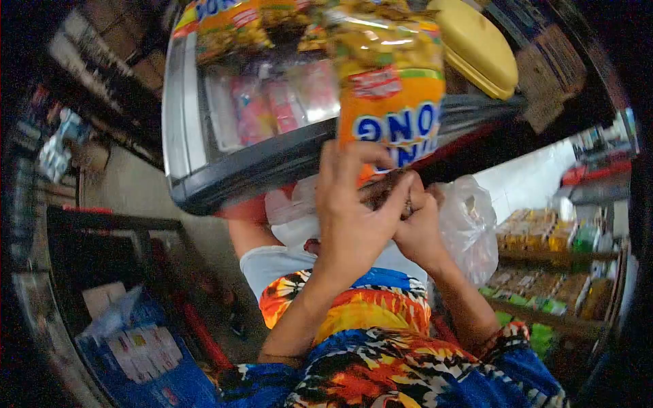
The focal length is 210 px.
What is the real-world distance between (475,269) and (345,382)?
487 millimetres

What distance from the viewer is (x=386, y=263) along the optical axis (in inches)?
17.09

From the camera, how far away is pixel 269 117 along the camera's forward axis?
33.9cm

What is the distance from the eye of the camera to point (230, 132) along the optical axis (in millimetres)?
281

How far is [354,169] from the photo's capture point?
14.5 cm

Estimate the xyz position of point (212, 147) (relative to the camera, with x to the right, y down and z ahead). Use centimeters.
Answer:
(-13.6, -7.2, 21.7)

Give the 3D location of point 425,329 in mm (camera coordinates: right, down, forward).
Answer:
(205, 253, 343)

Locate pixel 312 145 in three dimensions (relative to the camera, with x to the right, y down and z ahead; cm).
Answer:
(-1.2, -5.6, 18.5)

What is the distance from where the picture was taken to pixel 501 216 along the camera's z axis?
120.7 centimetres

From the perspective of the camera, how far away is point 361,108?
0.418 feet

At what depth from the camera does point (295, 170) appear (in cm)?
19.0

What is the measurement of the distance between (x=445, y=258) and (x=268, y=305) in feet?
1.190

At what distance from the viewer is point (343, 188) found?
14.7 cm

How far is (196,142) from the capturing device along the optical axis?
0.196 metres
